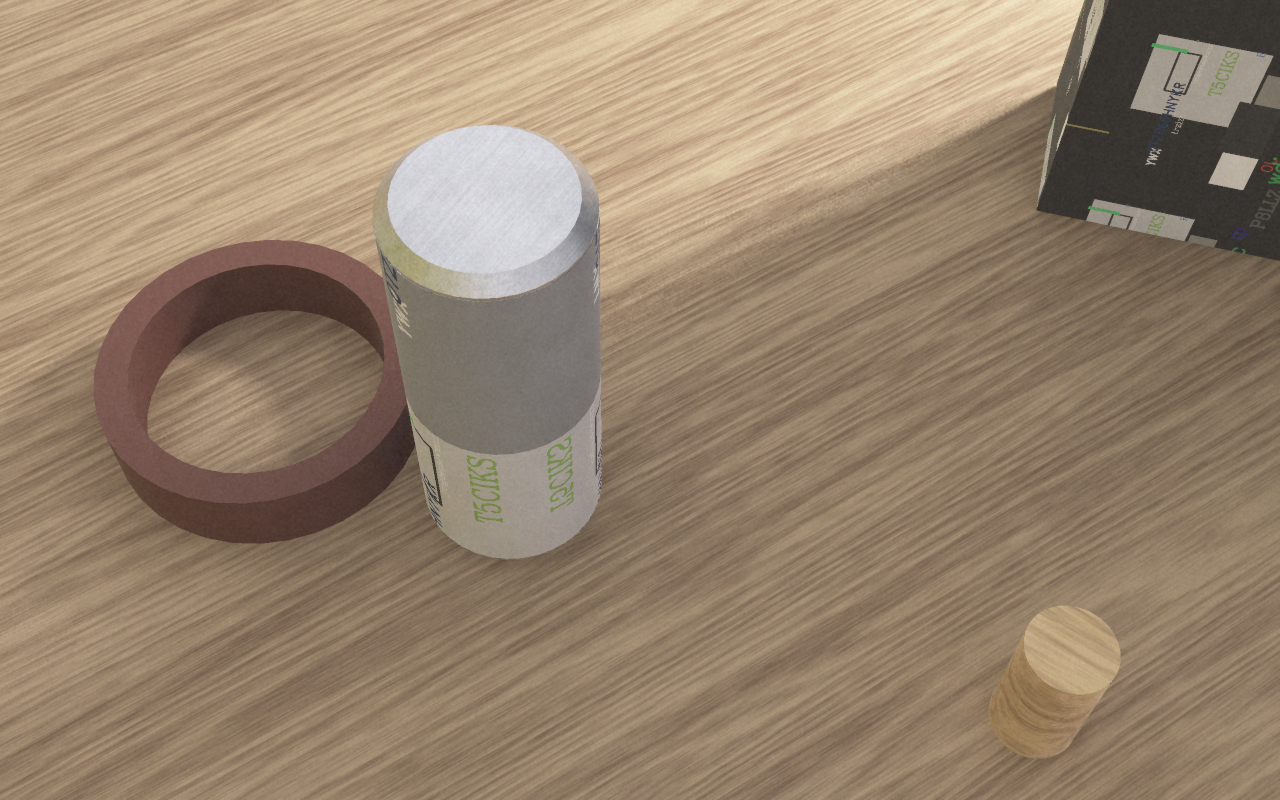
please estimate depth for the can at column 497, row 332
=> 364 mm
please estimate depth for the cylinder at column 1053, row 681
=> 397 mm
please estimate depth for the spot at column 1027, row 469
=> 483 mm
please estimate depth for the spot at column 148, row 155
=> 548 mm
please estimate depth for the spot at column 110, row 225
=> 530 mm
please estimate depth for the spot at column 304, row 437
=> 485 mm
How much distance separates the camera from the spot at column 534, row 294?
=> 357 mm
